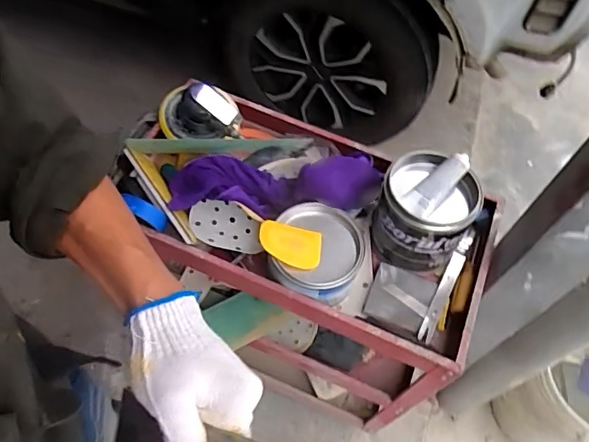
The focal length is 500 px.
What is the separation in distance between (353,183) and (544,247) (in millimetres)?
318

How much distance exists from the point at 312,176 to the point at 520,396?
790 mm

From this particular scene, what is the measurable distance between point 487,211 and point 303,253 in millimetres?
374

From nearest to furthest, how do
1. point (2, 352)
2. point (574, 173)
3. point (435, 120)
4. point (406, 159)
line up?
point (2, 352) < point (574, 173) < point (406, 159) < point (435, 120)

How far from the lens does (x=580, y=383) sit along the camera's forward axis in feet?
4.184

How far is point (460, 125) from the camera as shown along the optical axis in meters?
2.051

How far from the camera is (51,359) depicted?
1.702ft

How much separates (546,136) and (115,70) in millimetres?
1775

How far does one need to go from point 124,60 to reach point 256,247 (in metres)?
1.524

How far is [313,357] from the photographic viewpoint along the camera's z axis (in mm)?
1073

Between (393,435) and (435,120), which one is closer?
(393,435)

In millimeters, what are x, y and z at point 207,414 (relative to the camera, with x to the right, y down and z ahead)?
(-56, 125, 325)

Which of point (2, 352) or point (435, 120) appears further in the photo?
point (435, 120)

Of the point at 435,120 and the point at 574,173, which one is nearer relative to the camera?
the point at 574,173

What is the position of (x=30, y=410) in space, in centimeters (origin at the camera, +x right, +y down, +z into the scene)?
(-18.4, 13.2, 35.0)

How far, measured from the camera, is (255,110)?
983mm

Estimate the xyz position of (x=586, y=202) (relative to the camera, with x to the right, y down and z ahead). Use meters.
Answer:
(0.365, -0.023, 0.627)

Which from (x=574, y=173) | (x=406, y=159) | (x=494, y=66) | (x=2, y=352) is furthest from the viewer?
(x=494, y=66)

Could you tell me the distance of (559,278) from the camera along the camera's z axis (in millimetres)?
771

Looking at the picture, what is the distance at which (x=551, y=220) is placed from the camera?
68.7 cm

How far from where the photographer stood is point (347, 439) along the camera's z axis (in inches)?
53.68

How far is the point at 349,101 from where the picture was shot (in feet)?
5.454

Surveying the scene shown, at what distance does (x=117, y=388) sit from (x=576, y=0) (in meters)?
1.556
